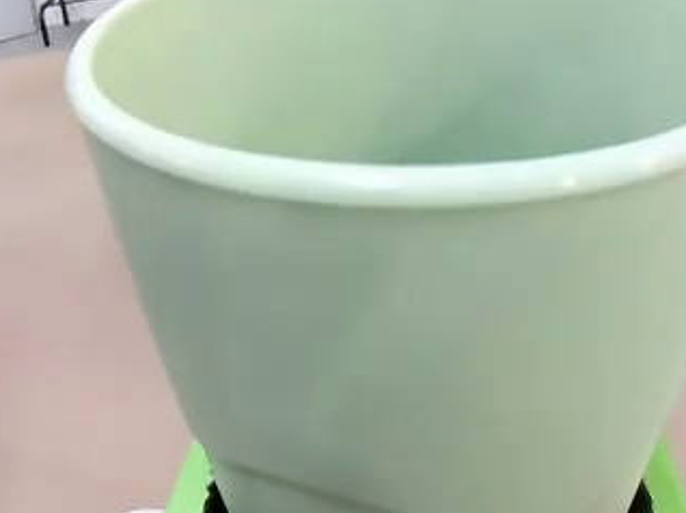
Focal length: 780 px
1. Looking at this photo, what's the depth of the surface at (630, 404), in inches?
~3.0 in.
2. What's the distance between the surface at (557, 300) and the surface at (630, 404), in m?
~0.022 m.
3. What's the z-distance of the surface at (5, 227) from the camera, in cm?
~42.0 cm.
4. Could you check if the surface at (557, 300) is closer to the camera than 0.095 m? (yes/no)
Yes.
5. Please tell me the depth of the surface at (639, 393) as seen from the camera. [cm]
~7.4 cm.
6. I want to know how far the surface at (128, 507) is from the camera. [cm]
~25.0 cm.
